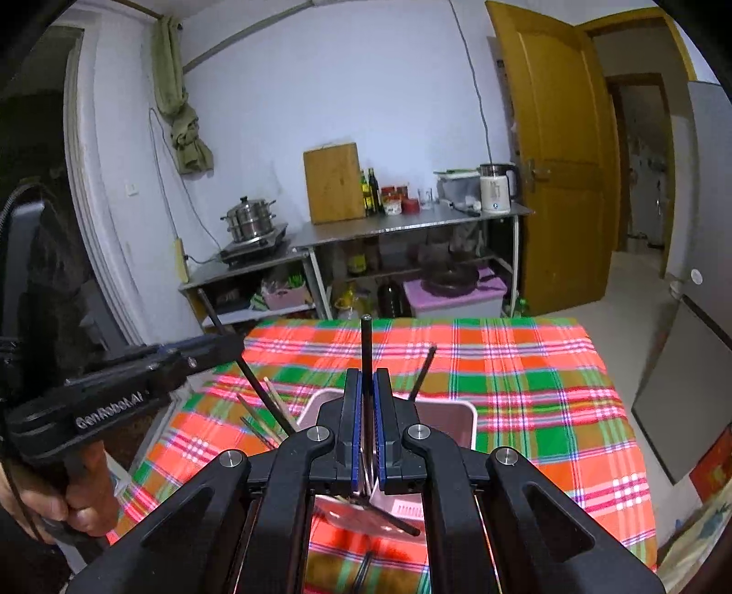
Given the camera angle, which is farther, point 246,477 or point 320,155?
point 320,155

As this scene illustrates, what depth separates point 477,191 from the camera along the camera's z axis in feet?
4.316

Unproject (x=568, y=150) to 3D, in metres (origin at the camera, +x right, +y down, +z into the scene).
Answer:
(1.141, -0.870, 1.070)

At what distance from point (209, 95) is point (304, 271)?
1.335 metres

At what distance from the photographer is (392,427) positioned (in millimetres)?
83

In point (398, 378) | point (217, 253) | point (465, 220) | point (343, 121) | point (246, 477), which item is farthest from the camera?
point (217, 253)

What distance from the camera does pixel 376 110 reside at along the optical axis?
4.348 ft

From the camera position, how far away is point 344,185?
1478 millimetres

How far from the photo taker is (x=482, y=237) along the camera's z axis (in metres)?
1.533

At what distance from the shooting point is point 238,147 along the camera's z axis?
138.4 cm

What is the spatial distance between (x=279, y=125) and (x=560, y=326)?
1.665m

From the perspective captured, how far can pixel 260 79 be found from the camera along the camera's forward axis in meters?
1.182

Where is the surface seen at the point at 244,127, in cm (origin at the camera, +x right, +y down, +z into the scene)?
(-71.2, -107.4, 132.9)

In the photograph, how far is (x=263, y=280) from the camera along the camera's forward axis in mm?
1394

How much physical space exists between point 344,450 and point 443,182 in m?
1.610

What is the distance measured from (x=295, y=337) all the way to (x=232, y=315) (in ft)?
3.253

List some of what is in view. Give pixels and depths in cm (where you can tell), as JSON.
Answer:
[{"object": "white-rimmed container", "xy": [469, 414], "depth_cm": 20.8}, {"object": "upright black handle", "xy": [366, 343], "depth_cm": 11.3}, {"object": "black-handled utensil", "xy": [396, 521]}]

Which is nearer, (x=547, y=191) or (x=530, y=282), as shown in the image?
(x=547, y=191)
